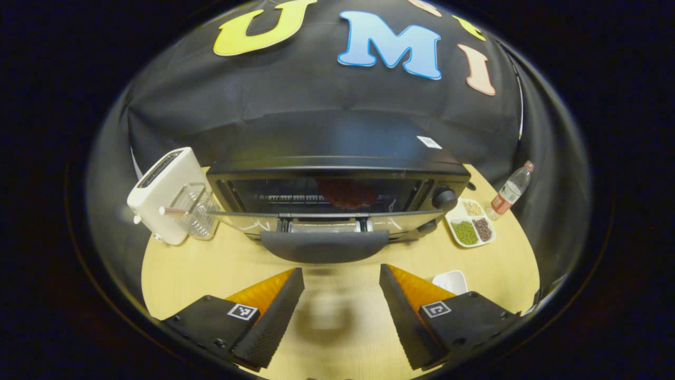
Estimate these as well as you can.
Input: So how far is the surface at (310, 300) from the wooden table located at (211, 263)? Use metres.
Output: 0.211m
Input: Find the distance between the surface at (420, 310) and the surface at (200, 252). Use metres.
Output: 0.391m
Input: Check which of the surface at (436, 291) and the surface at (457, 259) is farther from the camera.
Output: The surface at (457, 259)
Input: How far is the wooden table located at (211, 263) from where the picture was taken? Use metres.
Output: 0.236m
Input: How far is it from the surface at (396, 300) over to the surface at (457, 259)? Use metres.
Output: 0.271m
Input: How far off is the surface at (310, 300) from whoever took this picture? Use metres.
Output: 0.210m
